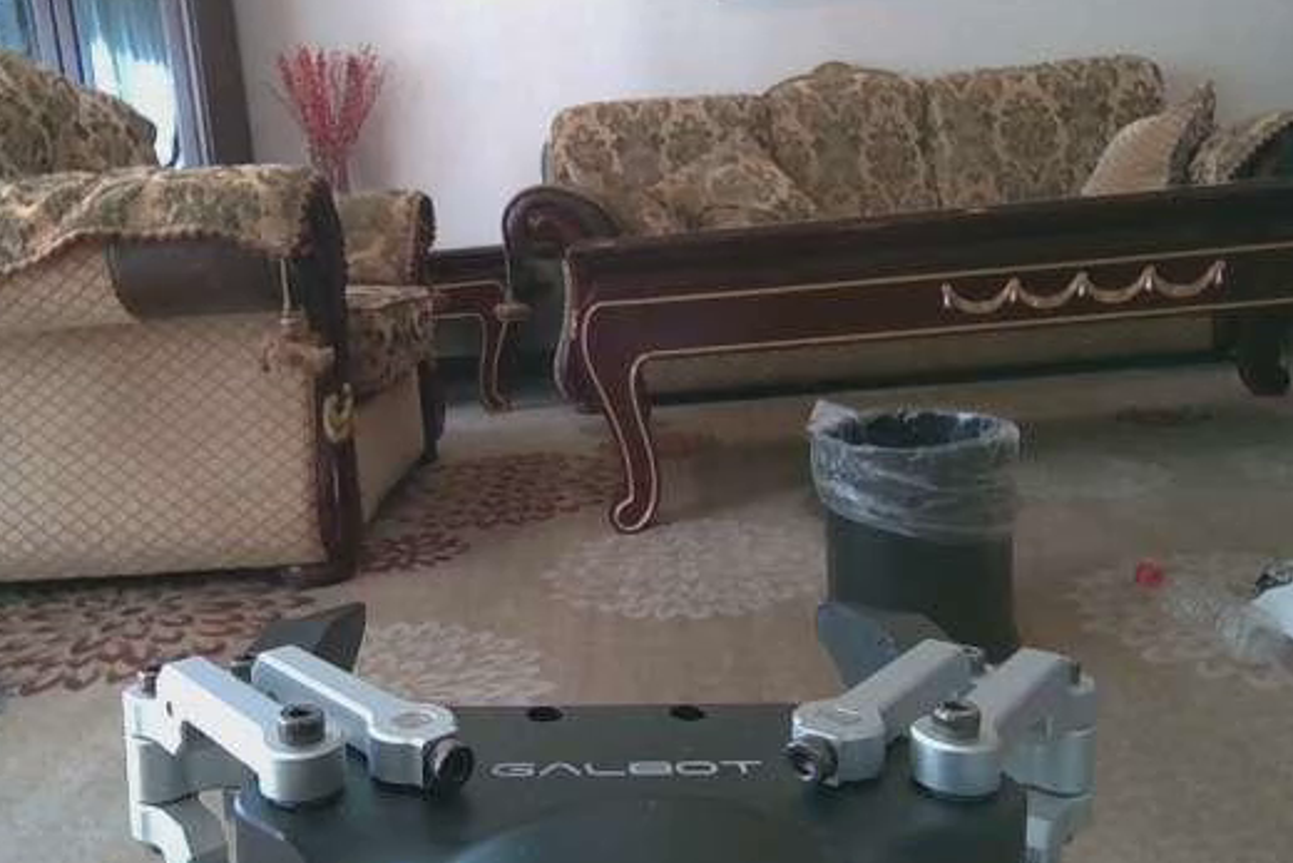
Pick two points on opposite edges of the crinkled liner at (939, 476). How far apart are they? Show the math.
Real span ≈ 21.6 cm
Edge pixels: (814, 476), (1013, 476)
Span in pixels = 1013 - 814 = 199 px
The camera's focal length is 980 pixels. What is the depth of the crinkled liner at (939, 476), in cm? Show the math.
Distance = focal length * real span / span in pixels = 980 * 21.6 / 199 = 106.4 cm
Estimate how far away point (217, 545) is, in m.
1.540
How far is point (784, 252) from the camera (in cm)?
162.2
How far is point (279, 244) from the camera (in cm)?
133.7
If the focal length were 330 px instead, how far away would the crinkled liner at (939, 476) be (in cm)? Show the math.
Distance = focal length * real span / span in pixels = 330 * 21.6 / 199 = 35.8 cm
